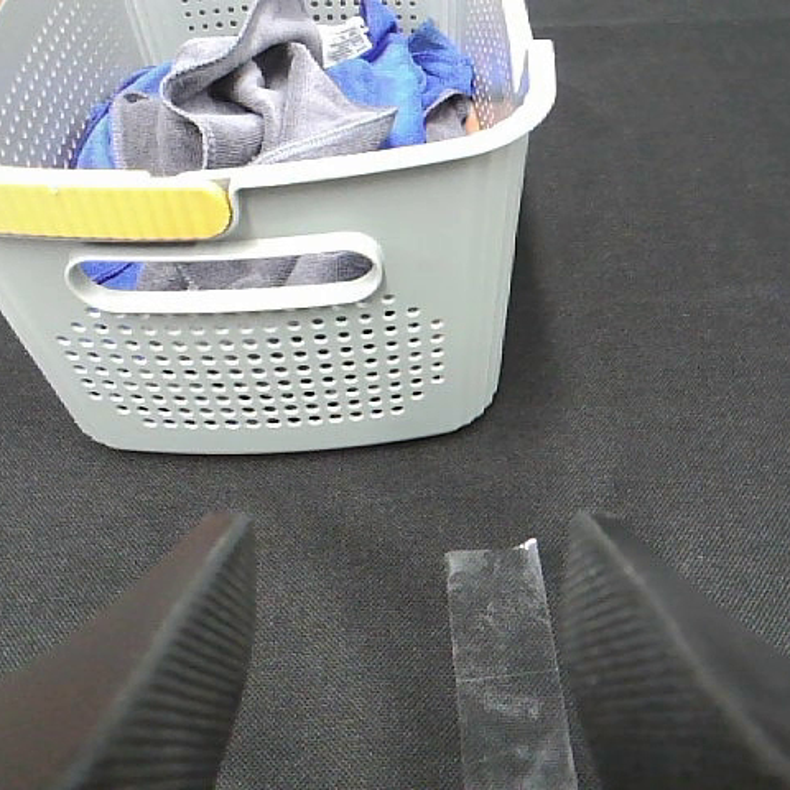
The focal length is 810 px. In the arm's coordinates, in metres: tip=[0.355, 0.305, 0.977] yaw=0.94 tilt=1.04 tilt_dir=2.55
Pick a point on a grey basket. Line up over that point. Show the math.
Grey basket: pixel (300, 353)
Going straight down, the gripper lands: below the image
Error right in the image ≈ -0.055 m
Error up in the image ≈ 0.175 m
Image right, in the arm's axes = (cos(yaw), sin(yaw)) = (cos(0.94), sin(0.94)) = (0.590, 0.808)
Image up, in the arm's axes = (-sin(yaw), cos(yaw)) = (-0.808, 0.590)
Move = error right × image right + error up × image up = -0.055 × (0.590, 0.808) + 0.175 × (-0.808, 0.590) = (-0.174, 0.059) m
New position = tip + move = (0.355, 0.305) + (-0.174, 0.059) = (0.181, 0.364) m
Length of the move = √((-0.174)² + 0.059²) = 0.184 m
Lined up before the move (within 0.02 m)? 0.184 ≥ 0.02, so no
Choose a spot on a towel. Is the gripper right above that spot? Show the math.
Towel: pixel (257, 91)
Going straight down, the gripper lands: below the image
Error right in the image ≈ -0.080 m
Error up in the image ≈ 0.303 m
Image right, in the arm's axes = (cos(yaw), sin(yaw)) = (cos(0.94), sin(0.94)) = (0.590, 0.808)
Image up, in the arm's axes = (-sin(yaw), cos(yaw)) = (-0.808, 0.590)
Move = error right × image right + error up × image up = -0.080 × (0.590, 0.808) + 0.303 × (-0.808, 0.590) = (-0.292, 0.114) m
New position = tip + move = (0.355, 0.305) + (-0.292, 0.114) = (0.063, 0.419) m
Length of the move = √((-0.292)² + 0.114²) = 0.313 m
Lined up (within 0.02 m)? 0.313 ≥ 0.02, so no
